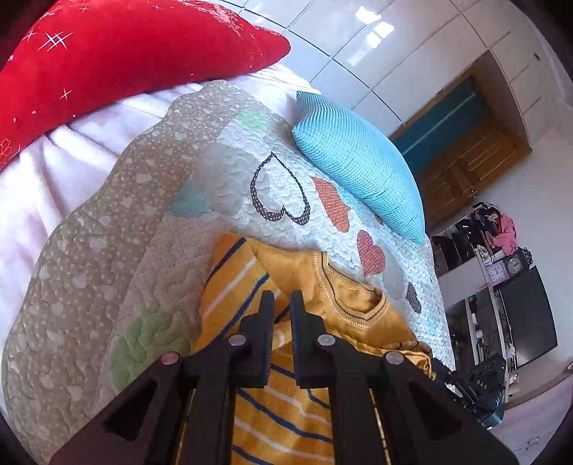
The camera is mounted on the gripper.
Can you estimate how far point (x=438, y=245) is from point (x=244, y=139) in inches?
Between point (x=244, y=139) and point (x=438, y=245), the distance is 93.5 inches.
Depth-wise, which is further back, point (x=364, y=339) or point (x=462, y=152)?
Comparing point (x=462, y=152) and point (x=364, y=339), the more distant object is point (x=462, y=152).
Please tell me whether point (x=453, y=338) or point (x=255, y=406) is farther from the camera.
For point (x=453, y=338) versus point (x=255, y=406), the deeper object is point (x=453, y=338).
Estimate the depth separation of point (x=438, y=245) relative to point (x=244, y=139). Give it in inches.
The depth of point (x=438, y=245) exceeds that of point (x=244, y=139) by 63.6 inches.
Given 2.9 inches, is point (x=210, y=300) nearer the camera than that? True or false?
false
